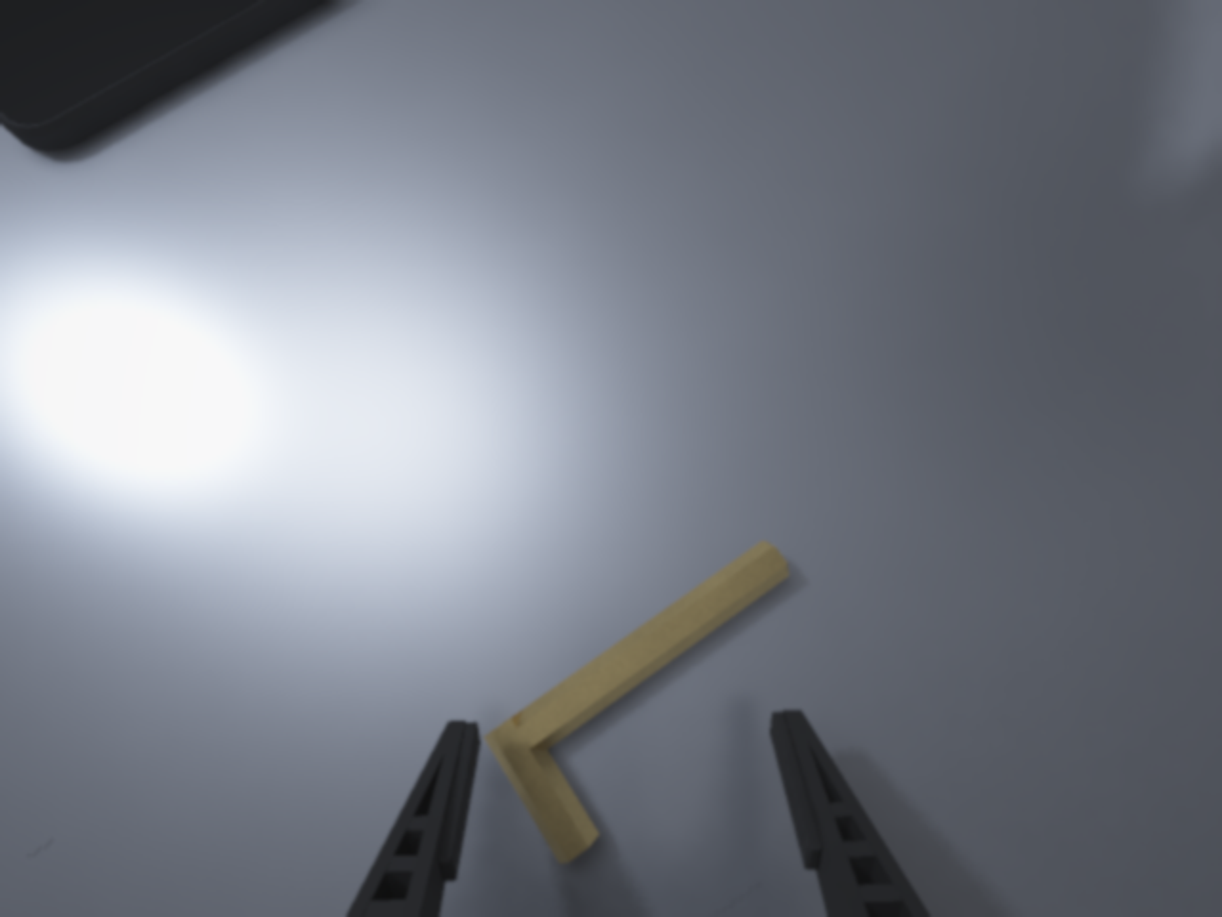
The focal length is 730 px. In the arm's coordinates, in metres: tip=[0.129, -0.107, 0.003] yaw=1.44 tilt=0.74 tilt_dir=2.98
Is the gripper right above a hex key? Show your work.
Hex key: at (611, 682)
Going straight down, the gripper lands at: (621, 716)
Error right in the picture ≈ -0.002 m
Error up in the picture ≈ 0.007 m
Picture right, in the arm's axes = (cos(yaw), sin(yaw)) = (cos(1.44), sin(1.44)) = (0.130, 0.991)
Picture up, in the arm's axes = (-sin(yaw), cos(yaw)) = (-0.991, 0.130)
Move = error right × picture right + error up × picture up = -0.002 × (0.130, 0.991) + 0.007 × (-0.991, 0.130) = (-0.007, -0.001) m
Goal = tip + move = (0.129, -0.107) + (-0.007, -0.001) = (0.122, -0.108) m
Distance to move = √((-0.007)² + (-0.001)²) = 0.007 m
Lined up (within 0.02 m)? 0.007 < 0.02, so yes
